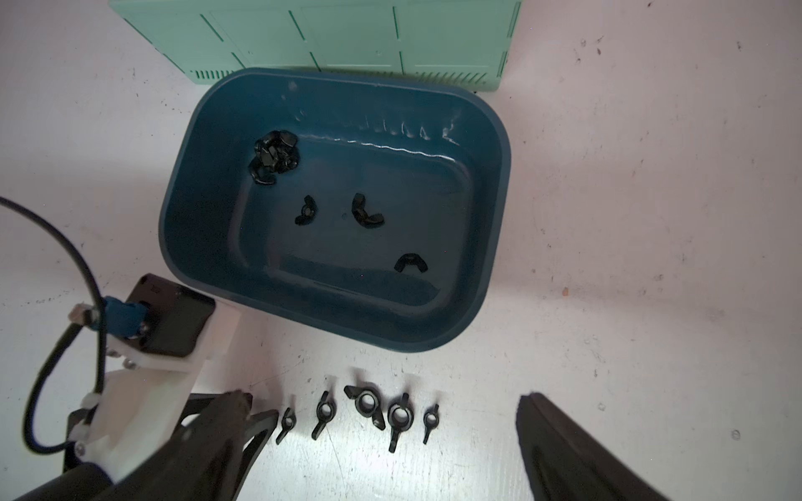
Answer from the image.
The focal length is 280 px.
Input: The dark teal plastic storage box seen at <495, 142> within 29 cm of the fingers' ends?
Output: yes
